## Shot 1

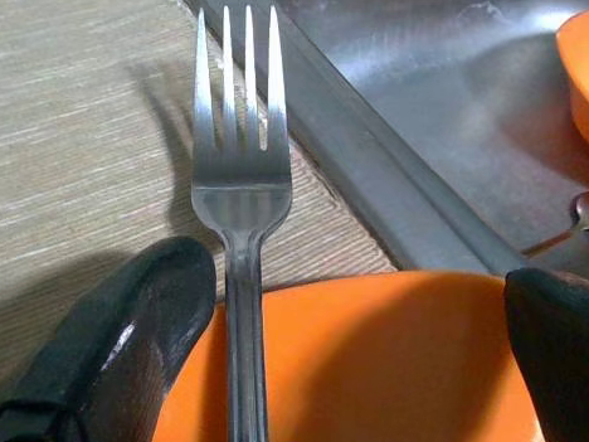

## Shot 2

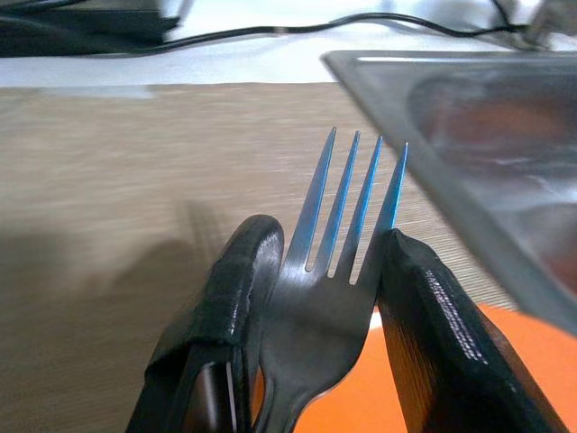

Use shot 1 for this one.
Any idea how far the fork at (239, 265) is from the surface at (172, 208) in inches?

approx 1.6 inches

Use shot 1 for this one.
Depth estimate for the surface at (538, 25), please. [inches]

Close to 19.6 inches.

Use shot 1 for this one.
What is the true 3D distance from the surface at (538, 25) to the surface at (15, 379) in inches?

roughly 21.8 inches

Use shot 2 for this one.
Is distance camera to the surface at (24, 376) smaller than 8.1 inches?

Yes.

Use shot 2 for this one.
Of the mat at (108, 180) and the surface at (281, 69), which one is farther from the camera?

The surface at (281, 69) is the farther one.

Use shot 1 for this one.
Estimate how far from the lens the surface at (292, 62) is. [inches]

That's 7.3 inches.

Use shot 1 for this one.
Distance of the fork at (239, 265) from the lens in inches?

4.3 inches.

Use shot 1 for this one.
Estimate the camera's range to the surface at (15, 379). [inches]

Roughly 2.5 inches from the viewpoint.

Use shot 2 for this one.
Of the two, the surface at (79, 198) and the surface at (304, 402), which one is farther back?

Farther: the surface at (79, 198)

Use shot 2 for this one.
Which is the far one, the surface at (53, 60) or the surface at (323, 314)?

the surface at (53, 60)

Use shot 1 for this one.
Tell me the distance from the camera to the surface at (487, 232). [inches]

That's 5.8 inches.

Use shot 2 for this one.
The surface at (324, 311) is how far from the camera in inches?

Around 3.7 inches.

